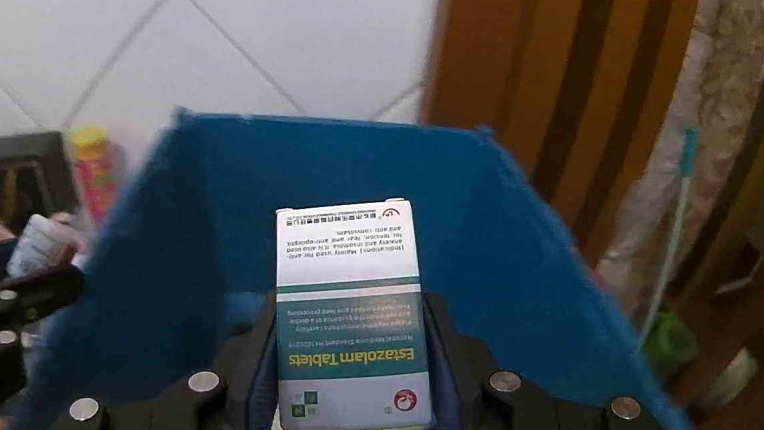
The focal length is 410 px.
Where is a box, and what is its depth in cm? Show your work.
Location: (352, 313)
Opposite edges: (276, 321), (423, 312)
Size in the image = √((423 − 276)² + (321 − 312)²) = 147 px
Physical size ≈ 3.6 cm
Depth = focal length × physical size / size in the image = 410 × 3.6 / 147 = 10.0 cm
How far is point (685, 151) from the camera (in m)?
0.651
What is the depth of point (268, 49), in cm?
66.0
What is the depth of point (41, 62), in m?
0.605
